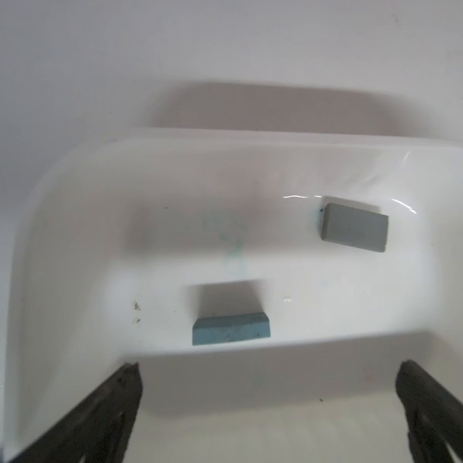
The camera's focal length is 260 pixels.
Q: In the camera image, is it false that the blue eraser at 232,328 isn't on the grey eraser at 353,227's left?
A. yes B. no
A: A. yes
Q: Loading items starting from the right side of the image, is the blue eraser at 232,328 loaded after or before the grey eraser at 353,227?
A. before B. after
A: B. after
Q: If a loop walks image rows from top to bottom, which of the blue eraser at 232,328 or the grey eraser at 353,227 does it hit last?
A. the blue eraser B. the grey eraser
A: A. the blue eraser
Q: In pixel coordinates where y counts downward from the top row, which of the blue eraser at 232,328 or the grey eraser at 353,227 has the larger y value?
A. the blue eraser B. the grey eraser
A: A. the blue eraser
